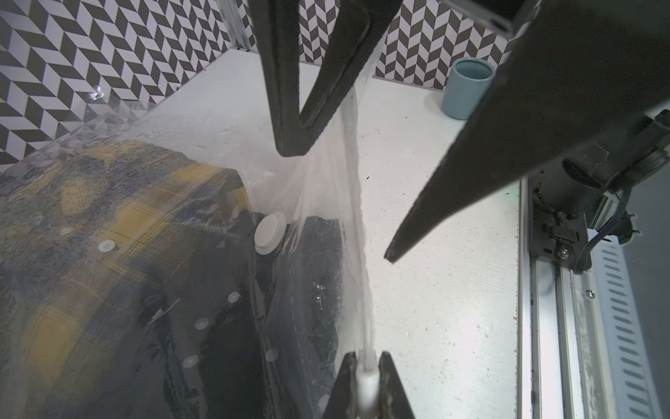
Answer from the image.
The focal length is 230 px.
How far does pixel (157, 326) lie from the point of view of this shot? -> 20.8 centimeters
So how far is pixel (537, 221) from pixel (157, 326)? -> 44.4 centimeters
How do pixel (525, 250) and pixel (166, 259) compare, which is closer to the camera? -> pixel (166, 259)
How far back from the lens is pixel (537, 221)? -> 31.3 centimeters
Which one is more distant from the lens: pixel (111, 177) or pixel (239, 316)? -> pixel (111, 177)
